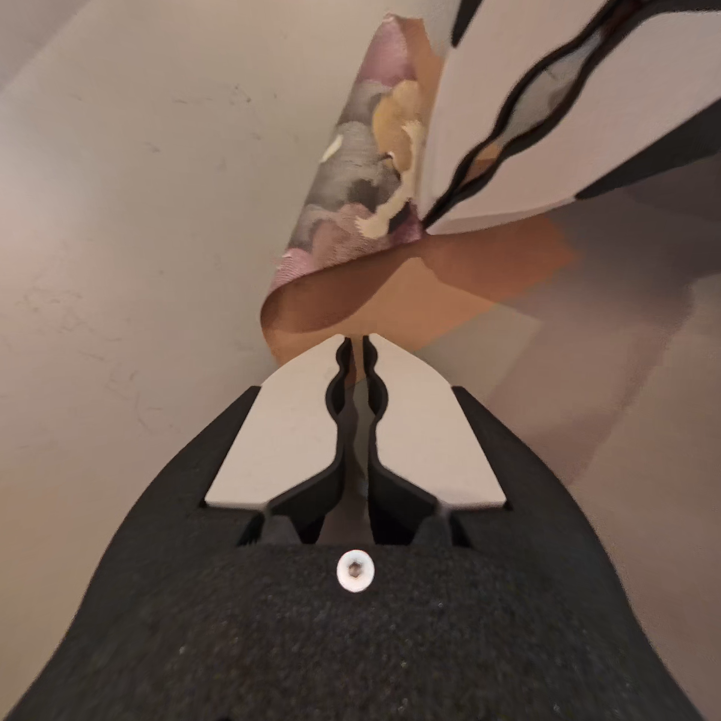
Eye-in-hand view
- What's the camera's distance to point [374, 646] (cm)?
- 4.1 centimetres.
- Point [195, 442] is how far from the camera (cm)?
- 7.6 centimetres.
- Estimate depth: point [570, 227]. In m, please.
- 0.153 metres.
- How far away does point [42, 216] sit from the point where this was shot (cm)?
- 15.7 centimetres.
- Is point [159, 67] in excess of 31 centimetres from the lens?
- No.
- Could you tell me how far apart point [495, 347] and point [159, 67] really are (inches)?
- 9.3 inches.
